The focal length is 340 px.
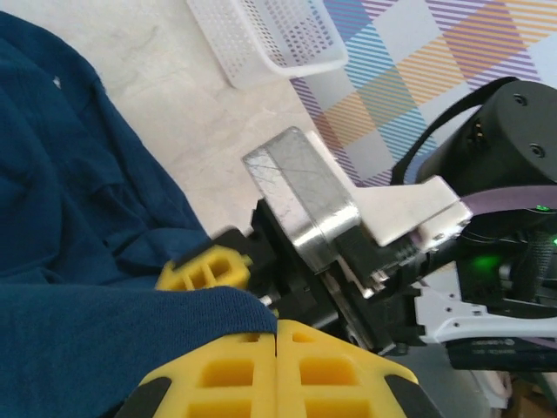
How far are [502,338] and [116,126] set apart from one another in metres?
0.789

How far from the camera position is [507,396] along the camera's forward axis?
0.831 m

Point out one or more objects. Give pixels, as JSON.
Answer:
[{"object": "shirt", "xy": [104, 331]}]

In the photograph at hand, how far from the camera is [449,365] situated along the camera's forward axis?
2.435ft

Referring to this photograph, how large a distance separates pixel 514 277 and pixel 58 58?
444 mm

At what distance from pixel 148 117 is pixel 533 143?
408 millimetres

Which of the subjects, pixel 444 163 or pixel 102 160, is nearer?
pixel 444 163

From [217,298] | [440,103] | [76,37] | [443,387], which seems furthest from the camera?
[443,387]

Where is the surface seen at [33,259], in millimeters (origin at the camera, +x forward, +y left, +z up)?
(288, 205, -42)

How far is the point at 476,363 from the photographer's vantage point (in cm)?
70.7

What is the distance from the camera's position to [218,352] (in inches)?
2.84

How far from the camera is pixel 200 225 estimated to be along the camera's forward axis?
0.421 metres

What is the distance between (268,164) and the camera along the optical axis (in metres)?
0.117

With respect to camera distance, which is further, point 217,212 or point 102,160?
point 217,212

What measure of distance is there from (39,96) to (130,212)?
5.62 inches

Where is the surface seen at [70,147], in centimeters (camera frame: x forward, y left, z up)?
(34.3, 20.5, 6.3)

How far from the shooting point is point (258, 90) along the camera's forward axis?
59.3 cm

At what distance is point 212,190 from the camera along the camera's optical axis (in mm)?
465
